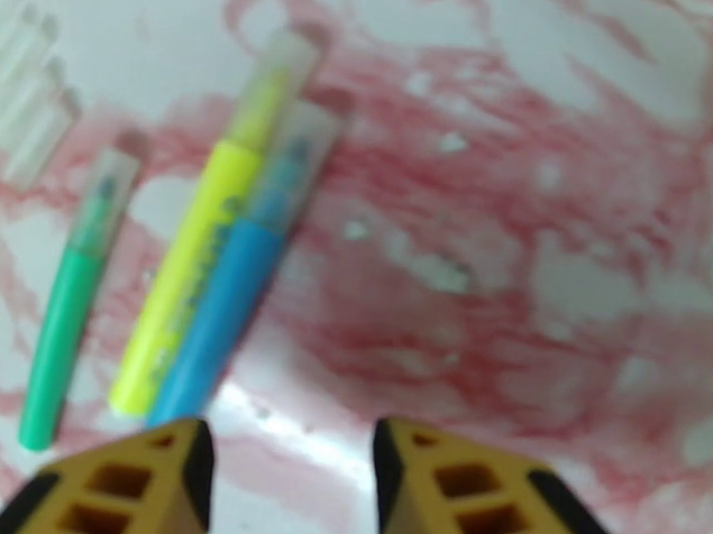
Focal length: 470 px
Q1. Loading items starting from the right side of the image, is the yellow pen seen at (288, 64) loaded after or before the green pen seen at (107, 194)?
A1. before

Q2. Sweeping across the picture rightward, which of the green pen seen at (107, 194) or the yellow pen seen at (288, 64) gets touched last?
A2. the yellow pen

